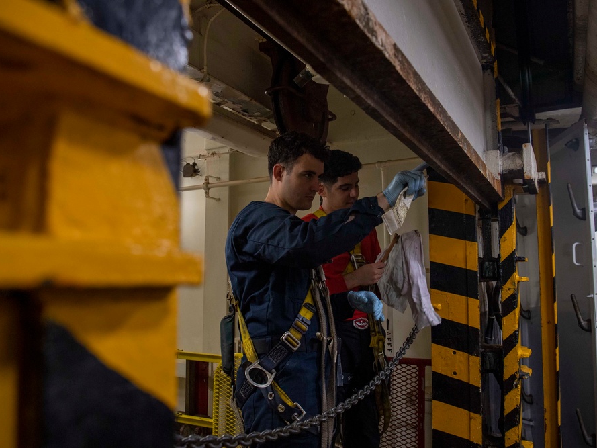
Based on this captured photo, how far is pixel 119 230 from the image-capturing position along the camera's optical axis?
1.28 ft

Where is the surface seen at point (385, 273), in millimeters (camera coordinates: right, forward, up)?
(545, 2586, -312)

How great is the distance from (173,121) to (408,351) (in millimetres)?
3422

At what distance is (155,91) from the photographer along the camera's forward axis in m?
0.38

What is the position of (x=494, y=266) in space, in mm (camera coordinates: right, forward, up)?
(1220, 2547, -267)

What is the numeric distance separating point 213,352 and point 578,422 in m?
3.22

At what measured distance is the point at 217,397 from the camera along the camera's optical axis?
3.35m

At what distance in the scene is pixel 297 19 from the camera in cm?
85

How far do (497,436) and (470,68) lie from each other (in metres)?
2.16

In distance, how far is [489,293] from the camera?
2571 mm

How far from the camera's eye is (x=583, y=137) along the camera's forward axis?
2.91 m

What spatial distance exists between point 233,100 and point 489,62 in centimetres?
179

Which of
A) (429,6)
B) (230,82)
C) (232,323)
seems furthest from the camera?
(230,82)

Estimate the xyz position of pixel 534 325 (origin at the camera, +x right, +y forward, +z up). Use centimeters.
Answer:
(188, 327, -81)

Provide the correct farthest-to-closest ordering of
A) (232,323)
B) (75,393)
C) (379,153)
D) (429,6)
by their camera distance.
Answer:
(379,153)
(232,323)
(429,6)
(75,393)

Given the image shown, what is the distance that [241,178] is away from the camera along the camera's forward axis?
174 inches

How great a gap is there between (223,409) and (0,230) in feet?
11.0

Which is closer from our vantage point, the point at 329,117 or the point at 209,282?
the point at 329,117

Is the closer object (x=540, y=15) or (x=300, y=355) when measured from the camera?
(x=300, y=355)

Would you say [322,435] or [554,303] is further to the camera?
[554,303]

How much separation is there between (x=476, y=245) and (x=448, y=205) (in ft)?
1.00

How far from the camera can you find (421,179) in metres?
1.94

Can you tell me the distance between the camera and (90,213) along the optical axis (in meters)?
0.37
